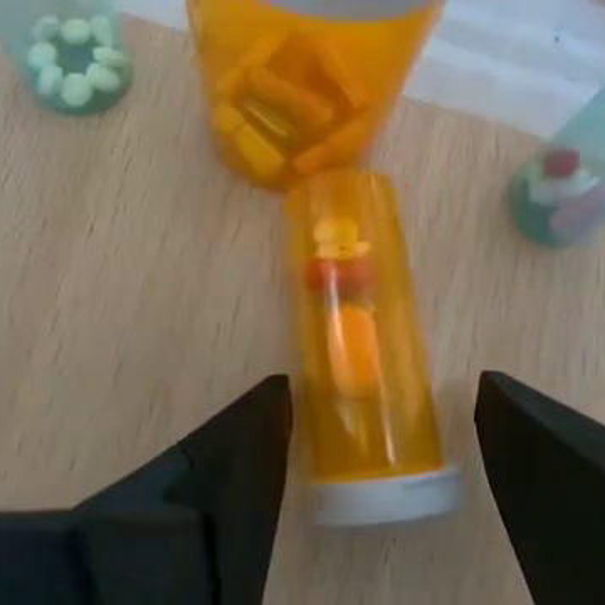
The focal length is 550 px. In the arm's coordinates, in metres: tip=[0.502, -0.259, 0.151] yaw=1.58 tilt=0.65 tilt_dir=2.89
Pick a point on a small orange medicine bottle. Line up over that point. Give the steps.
Small orange medicine bottle: pixel (382, 476)
Where the gripper would land: (384, 397)
Offset right in the picture: about -0.004 m
Offset up in the picture: about -0.015 m
Picture right, in the arm's axes = (cos(yaw), sin(yaw)) = (cos(1.58), sin(1.58)) = (-0.009, 1.000)
Picture up, in the arm's axes = (-sin(yaw), cos(yaw)) = (-1.000, -0.009)
Move = offset right * picture right + offset up * picture up = -0.004 * (-0.009, 1.000) + (-0.015) * (-1.000, -0.009) = (0.015, -0.004) m
New position = tip + move = (0.502, -0.259) + (0.015, -0.004) = (0.517, -0.263) m
Distance to move = sqrt(0.015^2 + (-0.004)^2) = 0.016 m
Lined up before moving (within 0.02 m)? 0.016 < 0.02, so yes
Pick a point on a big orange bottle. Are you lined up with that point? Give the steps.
Big orange bottle: pixel (326, 110)
Where the gripper would land: (384, 397)
Offset right in the picture: about -0.018 m
Offset up in the picture: about 0.042 m
Picture right, in the arm's axes = (cos(yaw), sin(yaw)) = (cos(1.58), sin(1.58)) = (-0.009, 1.000)
Picture up, in the arm's axes = (-sin(yaw), cos(yaw)) = (-1.000, -0.009)
Move = offset right * picture right + offset up * picture up = -0.018 * (-0.009, 1.000) + 0.042 * (-1.000, -0.009) = (-0.042, -0.018) m
New position = tip + move = (0.502, -0.259) + (-0.042, -0.018) = (0.460, -0.277) m
Distance to move = sqrt((-0.042)^2 + (-0.018)^2) = 0.046 m
Lined up (within 0.02 m)? 0.046 >= 0.02, so no
